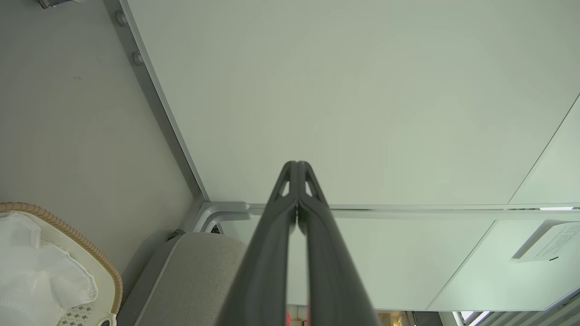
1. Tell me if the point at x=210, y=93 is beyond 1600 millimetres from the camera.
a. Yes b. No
b
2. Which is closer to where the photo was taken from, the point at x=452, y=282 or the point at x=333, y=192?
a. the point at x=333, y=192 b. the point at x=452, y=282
a
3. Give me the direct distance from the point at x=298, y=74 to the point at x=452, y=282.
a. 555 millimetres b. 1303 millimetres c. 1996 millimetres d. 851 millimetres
b
